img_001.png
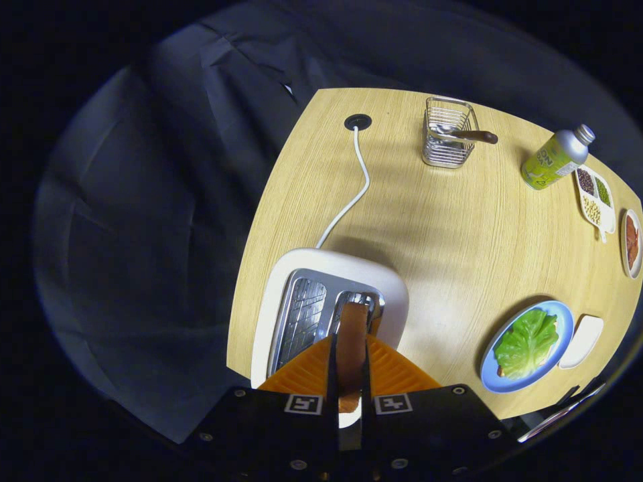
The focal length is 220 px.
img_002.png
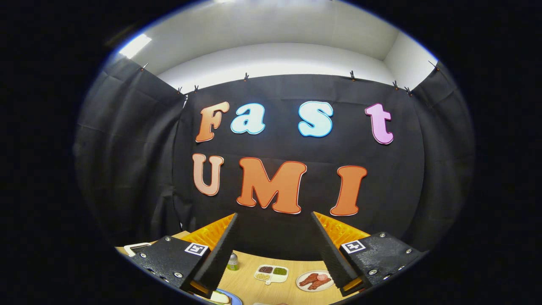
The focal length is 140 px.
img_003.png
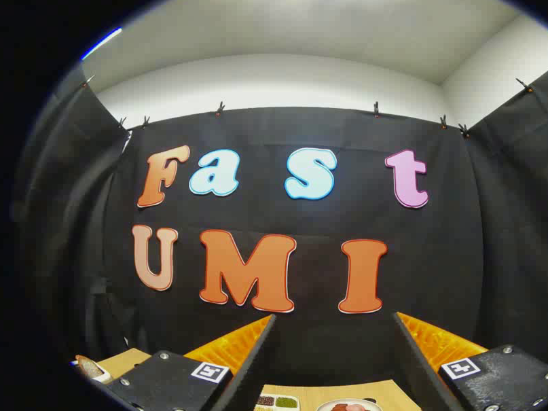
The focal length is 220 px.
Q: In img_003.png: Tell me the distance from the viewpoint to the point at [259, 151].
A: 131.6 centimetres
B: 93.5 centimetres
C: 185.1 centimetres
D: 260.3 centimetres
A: B: 93.5 centimetres
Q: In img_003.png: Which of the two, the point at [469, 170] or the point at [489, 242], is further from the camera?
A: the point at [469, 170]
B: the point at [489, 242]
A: A: the point at [469, 170]
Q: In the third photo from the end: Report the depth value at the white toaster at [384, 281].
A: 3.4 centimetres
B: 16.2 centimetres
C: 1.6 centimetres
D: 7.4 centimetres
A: B: 16.2 centimetres
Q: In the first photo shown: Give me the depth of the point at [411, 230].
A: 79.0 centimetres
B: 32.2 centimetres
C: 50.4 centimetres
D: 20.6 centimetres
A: B: 32.2 centimetres
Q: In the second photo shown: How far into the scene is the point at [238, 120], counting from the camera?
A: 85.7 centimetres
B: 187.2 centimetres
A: A: 85.7 centimetres
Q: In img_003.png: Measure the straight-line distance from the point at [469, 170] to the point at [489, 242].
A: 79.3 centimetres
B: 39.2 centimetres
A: B: 39.2 centimetres
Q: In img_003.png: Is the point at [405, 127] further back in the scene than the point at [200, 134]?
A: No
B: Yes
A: A: No
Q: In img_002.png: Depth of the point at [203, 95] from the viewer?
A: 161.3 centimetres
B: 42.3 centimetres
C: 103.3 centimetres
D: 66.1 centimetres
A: C: 103.3 centimetres
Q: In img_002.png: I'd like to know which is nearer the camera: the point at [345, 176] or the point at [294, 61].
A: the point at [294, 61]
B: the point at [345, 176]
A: B: the point at [345, 176]
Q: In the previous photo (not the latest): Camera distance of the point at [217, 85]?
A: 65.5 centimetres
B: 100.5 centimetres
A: B: 100.5 centimetres
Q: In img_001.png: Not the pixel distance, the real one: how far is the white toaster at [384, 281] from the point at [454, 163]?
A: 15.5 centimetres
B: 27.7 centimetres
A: B: 27.7 centimetres
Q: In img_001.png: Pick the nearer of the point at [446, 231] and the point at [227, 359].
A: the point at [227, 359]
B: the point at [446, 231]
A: B: the point at [446, 231]
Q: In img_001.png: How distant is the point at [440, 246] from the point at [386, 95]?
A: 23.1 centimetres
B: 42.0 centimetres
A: B: 42.0 centimetres
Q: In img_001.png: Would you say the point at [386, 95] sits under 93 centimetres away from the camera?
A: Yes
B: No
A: A: Yes
